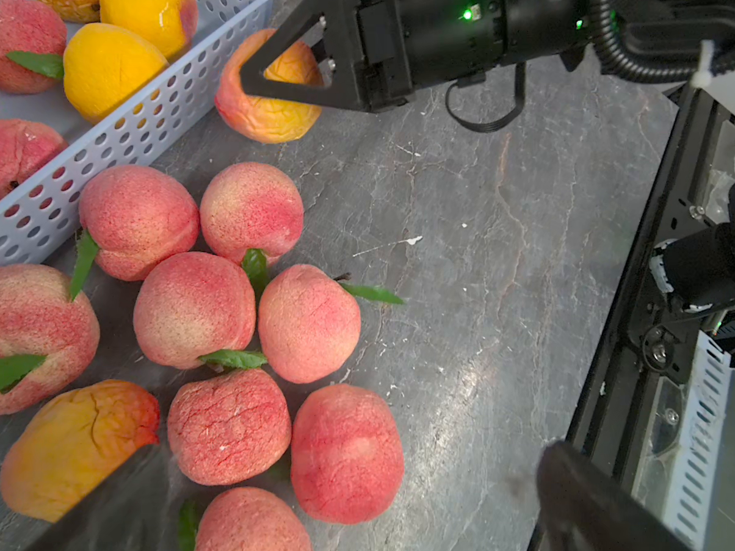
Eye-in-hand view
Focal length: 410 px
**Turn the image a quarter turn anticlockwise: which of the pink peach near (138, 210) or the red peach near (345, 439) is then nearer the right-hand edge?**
The red peach.

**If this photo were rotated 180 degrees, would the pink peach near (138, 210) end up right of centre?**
Yes.

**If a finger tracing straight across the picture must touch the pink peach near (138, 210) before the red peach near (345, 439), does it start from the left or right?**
Left.

